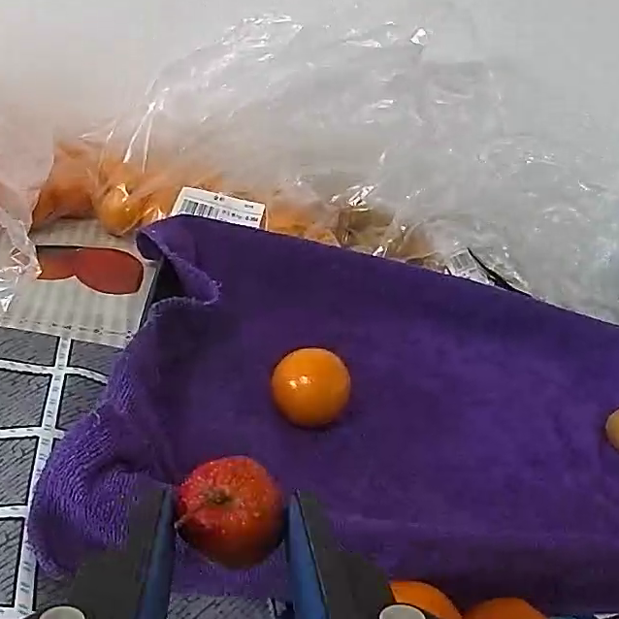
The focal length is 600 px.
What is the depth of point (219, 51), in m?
0.37
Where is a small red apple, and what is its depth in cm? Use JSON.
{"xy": [229, 498], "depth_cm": 11.2}
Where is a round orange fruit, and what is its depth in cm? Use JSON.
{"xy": [310, 384], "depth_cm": 24.5}
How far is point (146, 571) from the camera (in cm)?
8.9
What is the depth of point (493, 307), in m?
0.35
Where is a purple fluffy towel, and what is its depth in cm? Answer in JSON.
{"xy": [467, 468], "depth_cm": 25.6}
